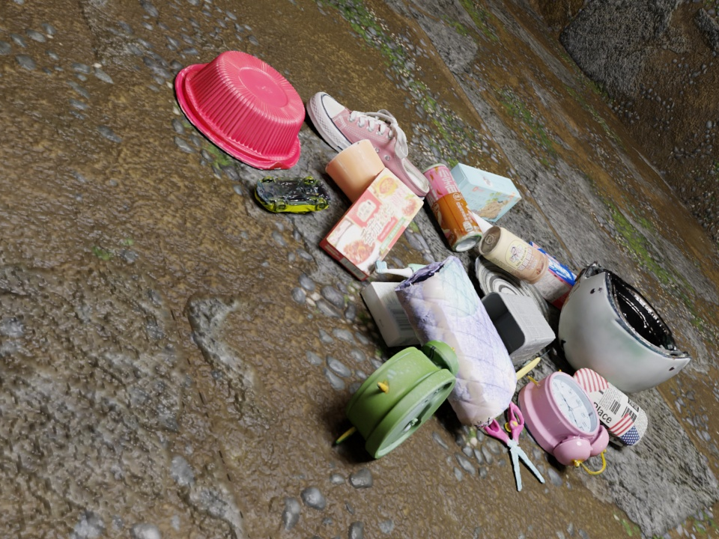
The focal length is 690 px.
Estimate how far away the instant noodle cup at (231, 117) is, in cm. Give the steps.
Edge pixels: (184, 67), (298, 159)
Real span ~ 19.8 cm
Span in the image = sqrt((298 - 184)**2 + (159 - 67)**2) = 146 px
Distance = focal length * real span / span in the image = 690 * 19.8 / 146 = 93.6 cm
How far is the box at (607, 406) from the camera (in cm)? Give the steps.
Edge pixels: (573, 375), (644, 435)
Real span ~ 14.3 cm
Span in the image = sqrt((644 - 573)**2 + (435 - 375)**2) = 93 px
Distance = focal length * real span / span in the image = 690 * 14.3 / 93 = 106.1 cm
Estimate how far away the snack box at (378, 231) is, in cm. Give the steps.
Edge pixels: (406, 186), (341, 264)
Real span ~ 13.6 cm
Span in the image = sqrt((406 - 341)**2 + (264 - 186)**2) = 102 px
Distance = focal length * real span / span in the image = 690 * 13.6 / 102 = 92.0 cm
